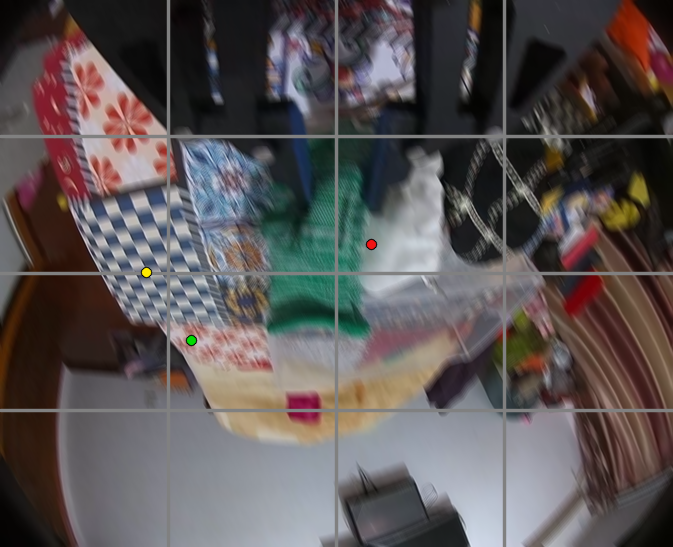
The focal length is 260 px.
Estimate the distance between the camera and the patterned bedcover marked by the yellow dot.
18.7 centimeters
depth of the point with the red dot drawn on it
13.1 centimeters
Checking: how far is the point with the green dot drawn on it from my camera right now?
35.2 centimeters
